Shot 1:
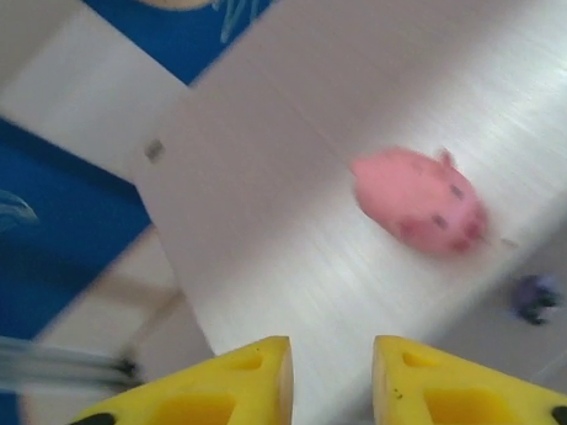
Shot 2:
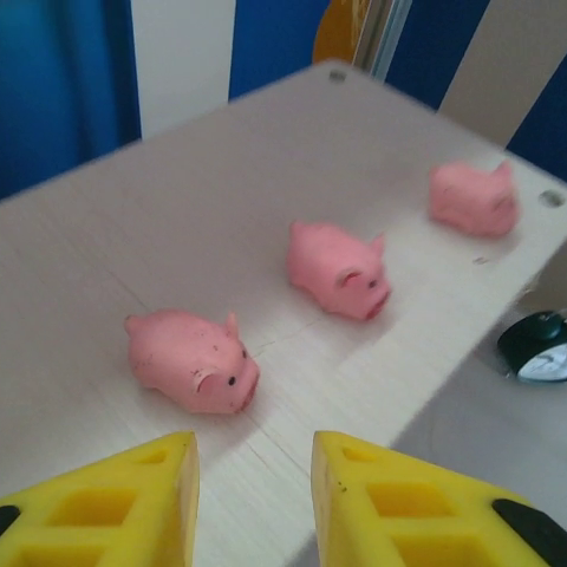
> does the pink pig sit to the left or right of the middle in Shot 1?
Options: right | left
right
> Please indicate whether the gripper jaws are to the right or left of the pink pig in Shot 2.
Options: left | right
right
